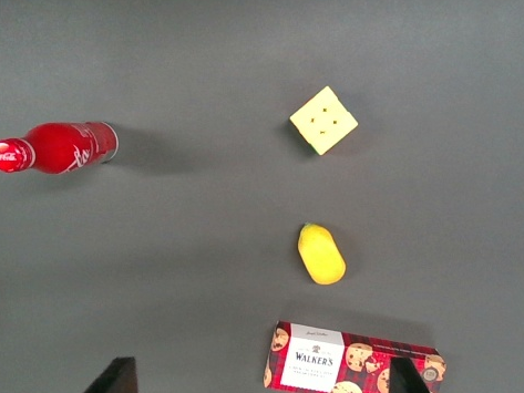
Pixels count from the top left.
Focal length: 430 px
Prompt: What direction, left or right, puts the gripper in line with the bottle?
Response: left

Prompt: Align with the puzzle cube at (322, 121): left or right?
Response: right

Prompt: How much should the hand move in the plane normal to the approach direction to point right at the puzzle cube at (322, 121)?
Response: right: 5.1 cm; up: 12.1 cm

